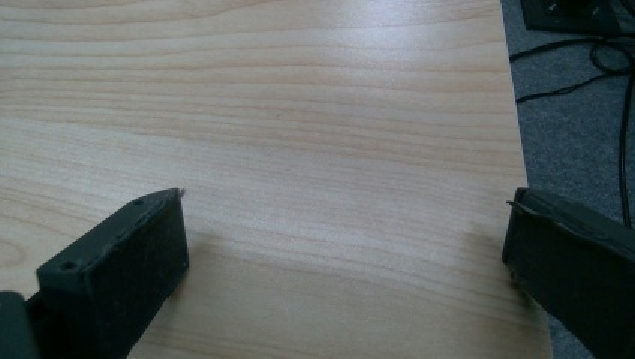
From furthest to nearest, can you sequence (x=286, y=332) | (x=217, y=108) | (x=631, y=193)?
(x=631, y=193) → (x=217, y=108) → (x=286, y=332)

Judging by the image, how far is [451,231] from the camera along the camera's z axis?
10.5 centimetres

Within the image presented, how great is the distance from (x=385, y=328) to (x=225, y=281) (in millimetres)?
49

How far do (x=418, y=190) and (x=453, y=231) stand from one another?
0.017m

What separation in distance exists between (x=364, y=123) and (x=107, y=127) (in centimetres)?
10.0

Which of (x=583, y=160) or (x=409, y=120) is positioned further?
(x=583, y=160)

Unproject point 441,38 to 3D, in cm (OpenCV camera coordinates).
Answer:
(5.5, -6.2, 14.2)

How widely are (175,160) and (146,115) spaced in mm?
28

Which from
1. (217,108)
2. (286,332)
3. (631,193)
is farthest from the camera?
(631,193)

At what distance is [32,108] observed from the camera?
13.2 cm

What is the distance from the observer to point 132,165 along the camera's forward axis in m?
0.116

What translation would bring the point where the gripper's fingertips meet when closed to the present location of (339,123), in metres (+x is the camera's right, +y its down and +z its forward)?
(0.000, -0.027, 0.010)

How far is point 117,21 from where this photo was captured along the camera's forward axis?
0.154 meters

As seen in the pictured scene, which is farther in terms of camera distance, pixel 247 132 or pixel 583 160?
pixel 583 160

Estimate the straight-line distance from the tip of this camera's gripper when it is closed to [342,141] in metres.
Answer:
0.022

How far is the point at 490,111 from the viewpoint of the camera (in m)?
0.124

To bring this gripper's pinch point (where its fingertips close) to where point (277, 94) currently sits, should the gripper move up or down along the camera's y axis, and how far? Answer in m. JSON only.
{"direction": "up", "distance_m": 0.040}

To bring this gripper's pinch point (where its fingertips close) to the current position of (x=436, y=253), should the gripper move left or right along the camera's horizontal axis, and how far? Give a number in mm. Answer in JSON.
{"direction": "right", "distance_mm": 29}

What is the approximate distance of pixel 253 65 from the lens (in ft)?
0.454

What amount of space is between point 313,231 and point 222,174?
3.9 centimetres

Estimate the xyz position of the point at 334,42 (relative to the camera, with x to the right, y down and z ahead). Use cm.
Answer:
(0.8, -6.0, 14.3)

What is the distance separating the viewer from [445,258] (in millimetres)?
101

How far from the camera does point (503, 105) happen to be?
126 mm

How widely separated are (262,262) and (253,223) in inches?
0.52

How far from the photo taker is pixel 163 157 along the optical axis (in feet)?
0.384

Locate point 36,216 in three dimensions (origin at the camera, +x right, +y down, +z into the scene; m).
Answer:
(-0.096, 0.013, 0.111)
